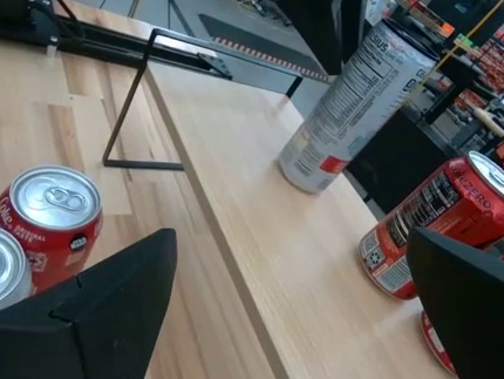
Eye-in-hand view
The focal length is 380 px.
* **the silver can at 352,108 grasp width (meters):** 0.053
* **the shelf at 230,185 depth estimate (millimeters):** 312
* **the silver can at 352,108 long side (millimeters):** 152
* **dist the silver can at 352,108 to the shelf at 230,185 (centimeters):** 11.6
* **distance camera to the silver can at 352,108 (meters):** 0.300
